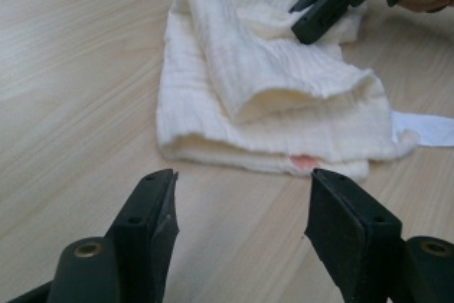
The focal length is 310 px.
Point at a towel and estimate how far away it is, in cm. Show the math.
Location: (270, 108)
Endpoints: (162, 75), (385, 95)
Span in pixels = √((385 - 162)² + (95 - 75)²) = 224 px
Physical span ≈ 15.3 cm
Distance from the camera = focal length · physical span / span in pixels = 310 · 15.3 / 224 = 21.2 cm
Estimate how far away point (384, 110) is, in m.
0.21
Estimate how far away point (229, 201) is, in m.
0.16
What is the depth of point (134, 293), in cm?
7.3
